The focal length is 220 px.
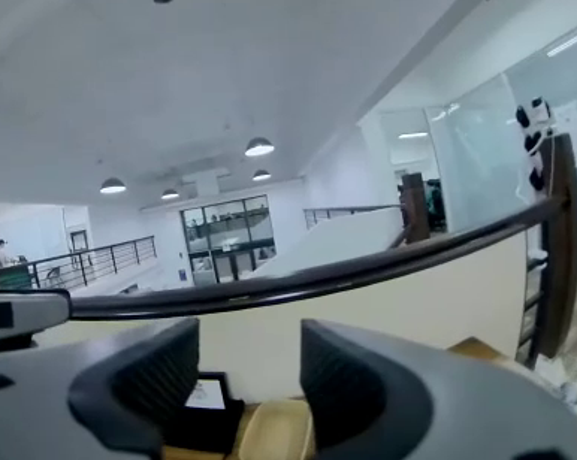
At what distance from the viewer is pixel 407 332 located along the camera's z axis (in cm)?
51.9

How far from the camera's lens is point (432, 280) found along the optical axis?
52.0 cm

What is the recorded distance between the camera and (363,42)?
1752 mm

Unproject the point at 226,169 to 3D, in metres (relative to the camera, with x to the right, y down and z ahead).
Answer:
(-1.541, -1.518, 5.364)

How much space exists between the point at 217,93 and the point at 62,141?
3.209 metres

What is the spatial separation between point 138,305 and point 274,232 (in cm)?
504.3

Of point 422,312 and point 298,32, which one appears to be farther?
point 298,32

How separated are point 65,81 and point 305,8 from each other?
11.013ft

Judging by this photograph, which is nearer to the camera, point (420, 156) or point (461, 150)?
point (461, 150)

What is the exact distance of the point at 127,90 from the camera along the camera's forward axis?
2.520m

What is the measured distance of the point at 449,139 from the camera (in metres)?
3.212

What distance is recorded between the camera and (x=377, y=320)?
507mm

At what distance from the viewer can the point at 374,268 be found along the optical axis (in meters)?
0.544

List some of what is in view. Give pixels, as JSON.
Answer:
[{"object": "container", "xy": [277, 436]}]

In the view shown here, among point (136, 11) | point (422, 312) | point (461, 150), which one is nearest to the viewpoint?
point (422, 312)

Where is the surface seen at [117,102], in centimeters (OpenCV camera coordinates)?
(-274.1, -206.9, 267.3)

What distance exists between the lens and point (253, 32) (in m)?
2.246

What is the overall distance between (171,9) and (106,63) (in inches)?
46.84
